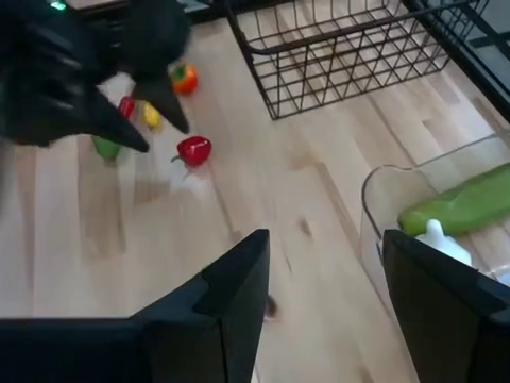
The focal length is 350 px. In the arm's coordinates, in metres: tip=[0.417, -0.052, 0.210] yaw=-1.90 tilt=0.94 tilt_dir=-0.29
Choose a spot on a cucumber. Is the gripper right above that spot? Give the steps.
Cucumber: at (483, 196)
Where the gripper would land: (326, 351)
Error right in the picture ≈ 0.145 m
Error up in the picture ≈ 0.121 m
Picture right, in the arm's axes = (cos(yaw), sin(yaw)) = (cos(-1.90), sin(-1.90)) = (-0.323, -0.946)
Picture up, in the arm's axes = (-sin(yaw), cos(yaw)) = (0.946, -0.323)
Move = error right · picture right + error up · picture up = 0.145 · (-0.323, -0.946) + 0.121 · (0.946, -0.323) = (0.068, -0.176) m
Goal = tip + move = (0.417, -0.052) + (0.068, -0.176) = (0.485, -0.228) m
Distance to move = √(0.068² + (-0.176)²) = 0.189 m
Lined up (within 0.02 m)? 0.189 ≥ 0.02, so no
